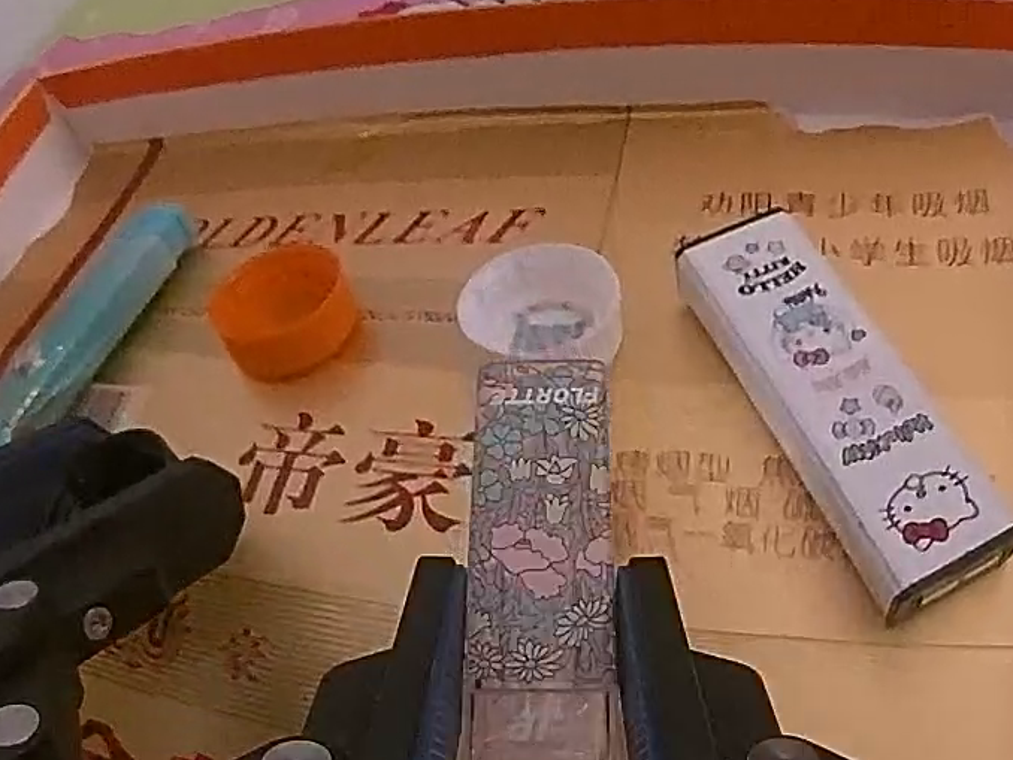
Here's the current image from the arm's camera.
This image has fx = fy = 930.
How wide does the hand have to open to take the floral-printed case at (535, 547)? A rough figure will do. Answer: 2 cm wide.
How wide does the hand have to open to take the orange cap at (286, 311)? A rough figure will do. Answer: 3 cm wide.
